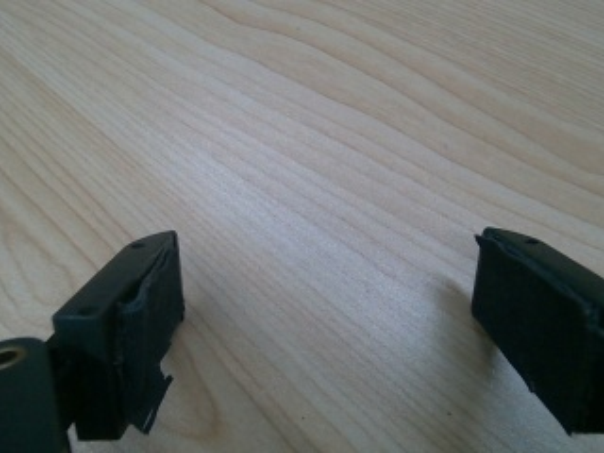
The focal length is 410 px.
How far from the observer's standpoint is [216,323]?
0.334ft

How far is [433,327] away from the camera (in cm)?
10.3

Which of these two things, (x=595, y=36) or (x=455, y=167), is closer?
(x=455, y=167)

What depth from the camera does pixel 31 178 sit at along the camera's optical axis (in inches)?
4.80

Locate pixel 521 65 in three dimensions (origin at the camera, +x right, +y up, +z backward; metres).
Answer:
(0.080, 0.059, -0.151)

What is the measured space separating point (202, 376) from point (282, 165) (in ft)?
0.211

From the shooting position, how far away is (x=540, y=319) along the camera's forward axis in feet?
0.233

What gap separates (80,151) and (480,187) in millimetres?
124

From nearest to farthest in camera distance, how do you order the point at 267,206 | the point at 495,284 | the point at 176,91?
the point at 495,284, the point at 267,206, the point at 176,91

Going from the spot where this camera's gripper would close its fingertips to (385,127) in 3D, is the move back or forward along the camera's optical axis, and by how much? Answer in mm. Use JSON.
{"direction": "forward", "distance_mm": 22}

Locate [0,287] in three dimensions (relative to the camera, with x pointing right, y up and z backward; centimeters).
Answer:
(-7.9, -1.6, -10.5)

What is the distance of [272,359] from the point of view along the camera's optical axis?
9.8 centimetres

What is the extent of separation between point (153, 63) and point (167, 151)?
0.043 metres

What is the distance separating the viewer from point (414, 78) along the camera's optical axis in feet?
0.480

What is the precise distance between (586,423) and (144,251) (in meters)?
0.081

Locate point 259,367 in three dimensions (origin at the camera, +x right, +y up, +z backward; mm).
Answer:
(-10, -33, -97)

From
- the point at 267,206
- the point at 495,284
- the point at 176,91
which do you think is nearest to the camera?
the point at 495,284

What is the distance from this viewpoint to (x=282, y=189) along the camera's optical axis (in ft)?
0.399

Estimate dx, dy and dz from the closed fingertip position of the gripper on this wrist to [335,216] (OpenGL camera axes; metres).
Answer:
(0.003, 0.011, -0.005)

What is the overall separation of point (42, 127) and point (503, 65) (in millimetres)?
162

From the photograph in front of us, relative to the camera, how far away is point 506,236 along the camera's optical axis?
8.4cm

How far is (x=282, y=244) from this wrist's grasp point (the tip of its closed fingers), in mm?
12

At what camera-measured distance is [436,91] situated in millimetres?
143

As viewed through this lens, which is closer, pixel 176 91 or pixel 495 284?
pixel 495 284

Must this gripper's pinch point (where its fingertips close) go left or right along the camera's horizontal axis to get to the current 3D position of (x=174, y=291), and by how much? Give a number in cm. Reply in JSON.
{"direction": "left", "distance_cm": 3.4}

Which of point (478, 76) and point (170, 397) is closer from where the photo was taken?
point (170, 397)

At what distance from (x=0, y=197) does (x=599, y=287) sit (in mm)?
147
